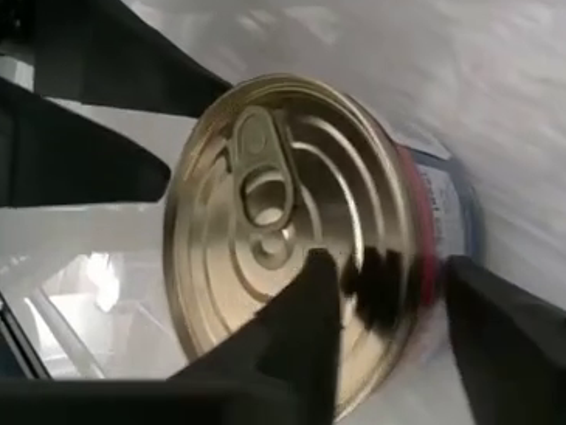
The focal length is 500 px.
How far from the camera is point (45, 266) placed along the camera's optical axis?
33.6cm

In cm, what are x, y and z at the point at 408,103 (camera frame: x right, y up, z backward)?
(3.8, 3.3, -14.5)

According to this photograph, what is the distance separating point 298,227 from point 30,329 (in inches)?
11.61

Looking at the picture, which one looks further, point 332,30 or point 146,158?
point 332,30

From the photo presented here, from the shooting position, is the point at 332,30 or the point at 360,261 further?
the point at 332,30

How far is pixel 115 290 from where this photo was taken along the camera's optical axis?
27.0cm

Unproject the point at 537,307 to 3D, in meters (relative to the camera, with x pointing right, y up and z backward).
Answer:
(0.040, -0.015, -0.075)

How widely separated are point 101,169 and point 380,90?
0.08 metres

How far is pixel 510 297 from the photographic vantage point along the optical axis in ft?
0.26

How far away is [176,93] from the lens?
7.06 inches

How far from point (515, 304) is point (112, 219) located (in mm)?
234

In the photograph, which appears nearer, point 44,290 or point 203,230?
point 203,230

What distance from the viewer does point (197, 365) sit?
0.210 ft

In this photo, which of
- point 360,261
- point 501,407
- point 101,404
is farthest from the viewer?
point 360,261

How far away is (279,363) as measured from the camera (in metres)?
0.06

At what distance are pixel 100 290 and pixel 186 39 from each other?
0.14 meters

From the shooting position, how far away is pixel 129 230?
26.1cm

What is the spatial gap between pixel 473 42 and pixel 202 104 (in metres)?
0.09

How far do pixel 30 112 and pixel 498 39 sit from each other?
11.8cm

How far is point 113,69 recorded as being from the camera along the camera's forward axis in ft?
0.59

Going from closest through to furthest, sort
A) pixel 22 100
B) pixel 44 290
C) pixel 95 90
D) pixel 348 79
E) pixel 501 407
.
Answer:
pixel 501 407
pixel 22 100
pixel 348 79
pixel 95 90
pixel 44 290

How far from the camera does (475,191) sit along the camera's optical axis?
0.426 feet

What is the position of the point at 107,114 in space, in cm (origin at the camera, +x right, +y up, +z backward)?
(-9.3, 5.3, -28.0)
